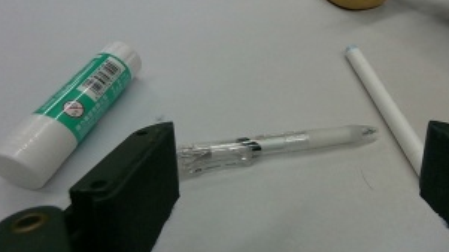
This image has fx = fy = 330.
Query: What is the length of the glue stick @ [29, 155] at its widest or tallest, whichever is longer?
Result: 3.8in
